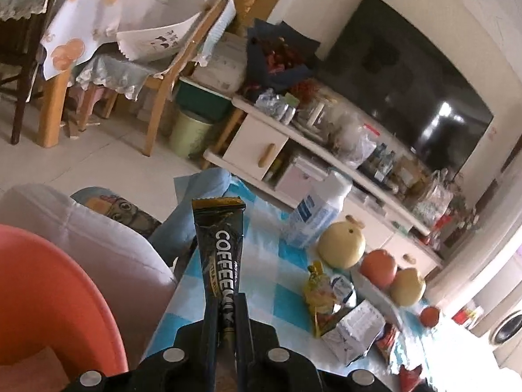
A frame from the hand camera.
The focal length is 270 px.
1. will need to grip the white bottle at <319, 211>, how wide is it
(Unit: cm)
5.8 cm
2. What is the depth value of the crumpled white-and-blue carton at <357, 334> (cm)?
29.6 cm
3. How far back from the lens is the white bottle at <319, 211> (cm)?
38.5 cm
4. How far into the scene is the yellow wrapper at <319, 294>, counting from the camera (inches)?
12.8 in
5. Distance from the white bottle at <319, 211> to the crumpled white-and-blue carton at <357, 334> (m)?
0.185 m
